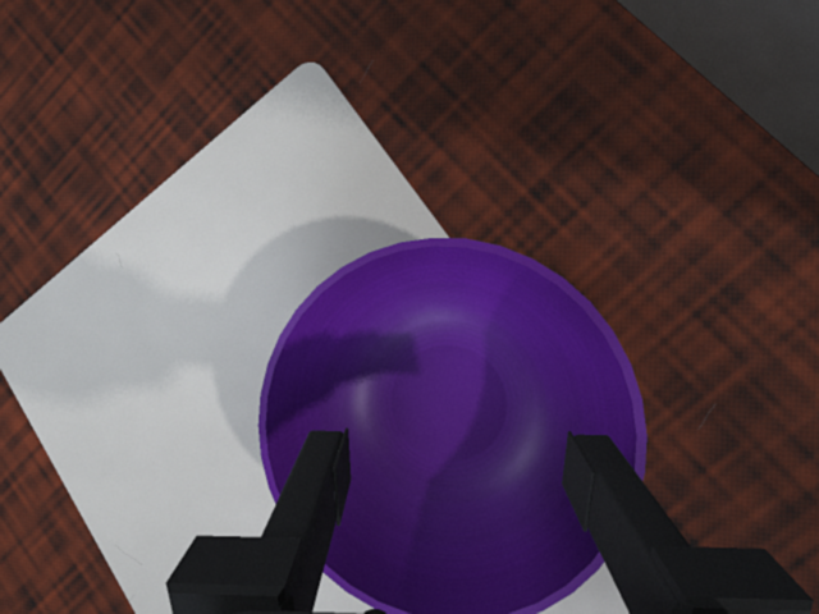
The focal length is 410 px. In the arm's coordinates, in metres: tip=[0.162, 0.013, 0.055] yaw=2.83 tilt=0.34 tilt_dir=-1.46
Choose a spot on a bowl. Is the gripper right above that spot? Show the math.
Bowl: pixel (452, 424)
Going straight down, the gripper lands at: (465, 406)
Error right in the picture ≈ -0.006 m
Error up in the picture ≈ -0.008 m
Picture right, in the arm's axes = (cos(yaw), sin(yaw)) = (cos(2.83), sin(2.83)) = (-0.952, 0.307)
Picture up, in the arm's axes = (-sin(yaw), cos(yaw)) = (-0.307, -0.952)
Move = error right × picture right + error up × picture up = -0.006 × (-0.952, 0.307) + (-0.008) × (-0.307, -0.952) = (0.008, 0.006) m
Goal = tip + move = (0.162, 0.013) + (0.008, 0.006) = (0.170, 0.019) m
Length of the move = √(0.008² + 0.006²) = 0.010 m
Lined up (within 0.02 m)? 0.010 < 0.02, so yes
